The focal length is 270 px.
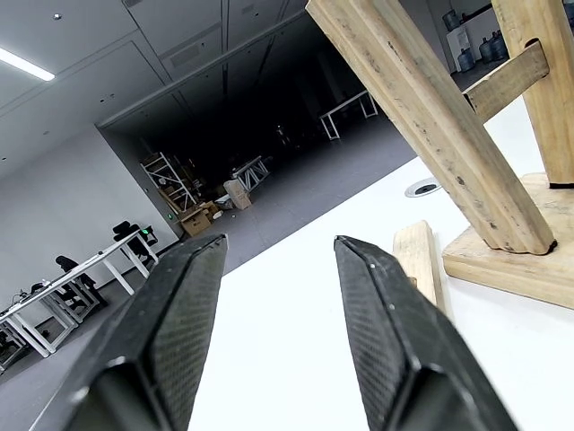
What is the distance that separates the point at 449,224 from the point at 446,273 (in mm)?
90

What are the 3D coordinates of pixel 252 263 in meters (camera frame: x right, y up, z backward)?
(-0.063, -0.062, -0.496)

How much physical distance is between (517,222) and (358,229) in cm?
23.5

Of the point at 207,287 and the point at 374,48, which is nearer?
the point at 207,287

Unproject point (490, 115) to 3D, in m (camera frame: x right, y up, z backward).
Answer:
(0.138, 0.077, -0.184)

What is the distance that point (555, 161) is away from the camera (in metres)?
0.220

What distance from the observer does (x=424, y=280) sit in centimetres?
21.7

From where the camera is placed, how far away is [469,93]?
0.179 m

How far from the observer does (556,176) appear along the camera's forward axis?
223 mm

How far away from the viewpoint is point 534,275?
0.581ft

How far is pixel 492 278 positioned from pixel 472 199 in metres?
0.066

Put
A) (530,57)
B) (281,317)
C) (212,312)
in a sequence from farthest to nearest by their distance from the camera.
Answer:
(281,317) → (530,57) → (212,312)

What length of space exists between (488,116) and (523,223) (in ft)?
0.245

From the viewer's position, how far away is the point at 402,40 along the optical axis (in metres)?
0.148

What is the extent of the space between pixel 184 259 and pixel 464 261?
22.5 cm

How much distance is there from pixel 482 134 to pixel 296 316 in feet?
0.763

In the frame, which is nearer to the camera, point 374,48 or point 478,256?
point 374,48

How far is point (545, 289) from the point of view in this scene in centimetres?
17.5

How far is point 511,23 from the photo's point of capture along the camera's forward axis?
0.685 feet

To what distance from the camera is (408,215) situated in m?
0.369

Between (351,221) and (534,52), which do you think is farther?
(351,221)

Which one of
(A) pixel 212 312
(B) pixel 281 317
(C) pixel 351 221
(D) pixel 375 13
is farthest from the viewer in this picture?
(C) pixel 351 221

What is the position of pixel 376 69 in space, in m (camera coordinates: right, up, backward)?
(0.053, 0.095, -0.163)
